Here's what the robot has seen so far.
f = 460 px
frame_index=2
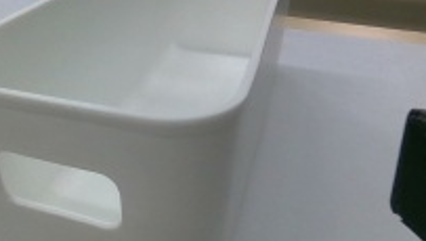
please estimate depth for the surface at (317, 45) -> Around 41.4 centimetres.
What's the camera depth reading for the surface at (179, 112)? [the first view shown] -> It's 30.6 centimetres away.
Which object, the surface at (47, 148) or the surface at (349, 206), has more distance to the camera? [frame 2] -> That would be the surface at (349, 206).
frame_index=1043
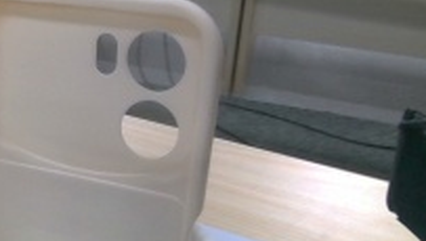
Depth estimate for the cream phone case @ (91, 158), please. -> About 14.3 centimetres.
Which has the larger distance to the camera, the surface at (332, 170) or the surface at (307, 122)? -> Farther: the surface at (307, 122)
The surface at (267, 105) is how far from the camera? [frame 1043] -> 159.7 centimetres or so.
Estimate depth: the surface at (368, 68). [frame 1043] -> Estimated at 146.6 centimetres.
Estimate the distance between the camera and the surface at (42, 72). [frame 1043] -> Approximately 13.7 centimetres.
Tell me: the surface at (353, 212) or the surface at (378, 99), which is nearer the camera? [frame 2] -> Looks like the surface at (353, 212).
